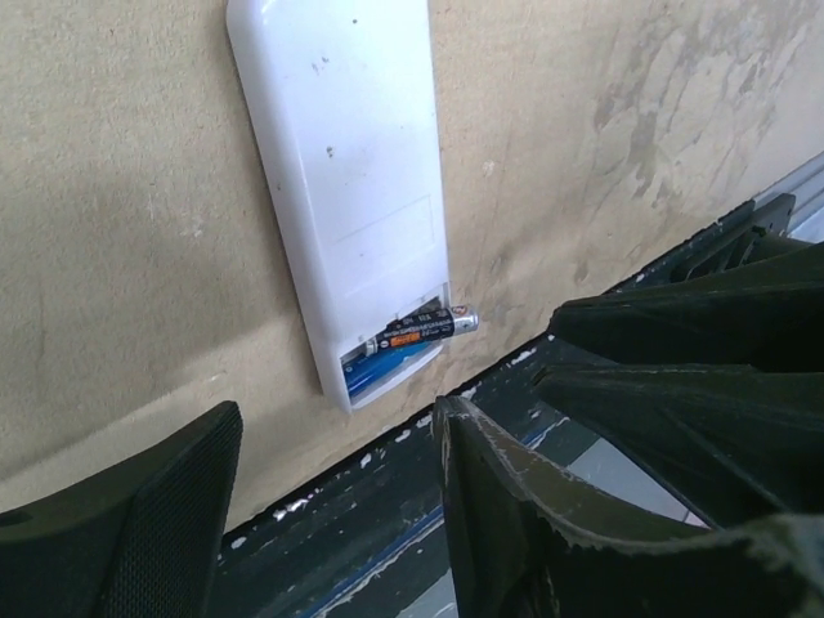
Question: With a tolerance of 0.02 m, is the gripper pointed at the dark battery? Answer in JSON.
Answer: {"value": false}

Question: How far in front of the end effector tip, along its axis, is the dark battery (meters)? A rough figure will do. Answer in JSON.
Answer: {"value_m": 0.04}

